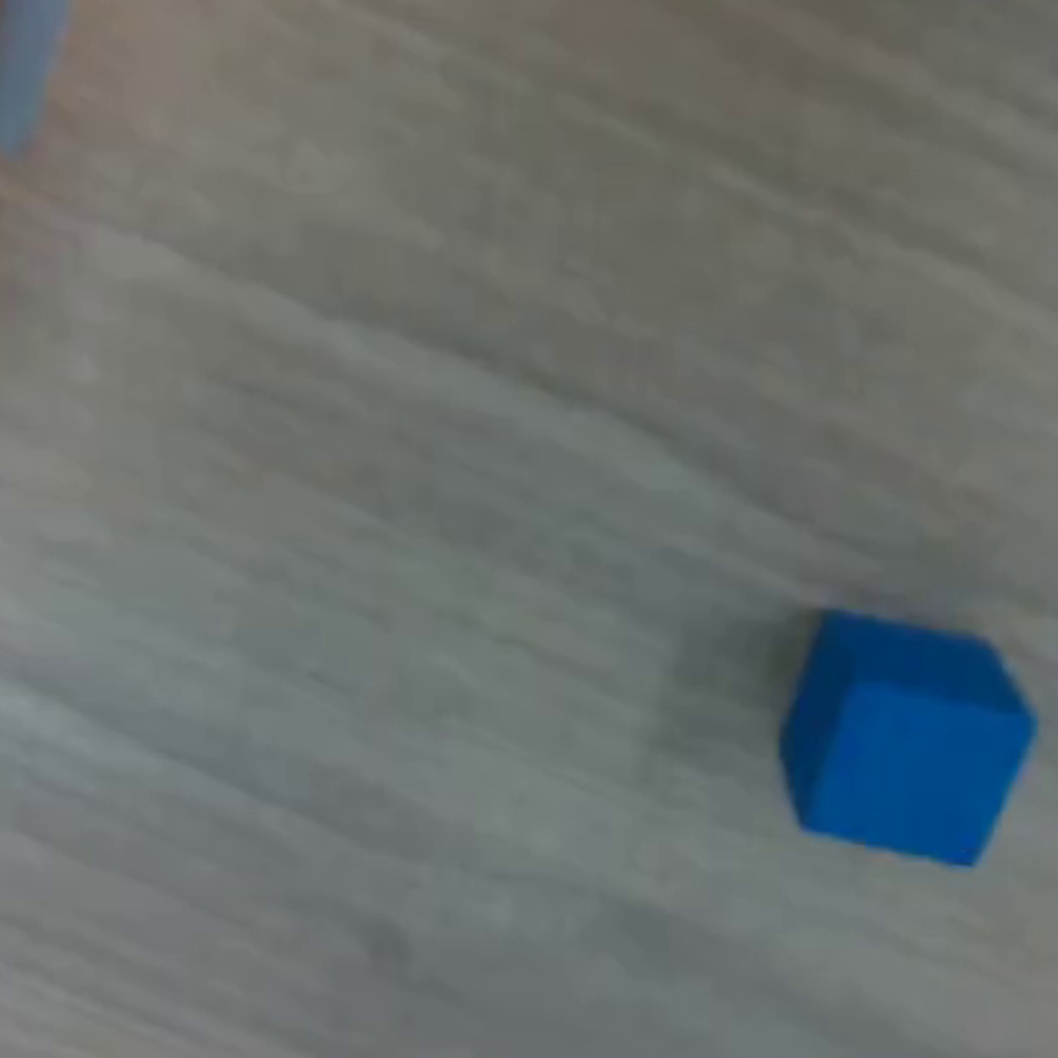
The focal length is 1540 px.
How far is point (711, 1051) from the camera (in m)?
0.271
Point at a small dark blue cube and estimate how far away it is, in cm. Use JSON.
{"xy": [909, 734], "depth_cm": 21.5}
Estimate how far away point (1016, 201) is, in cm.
21.0
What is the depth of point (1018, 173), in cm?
20.9
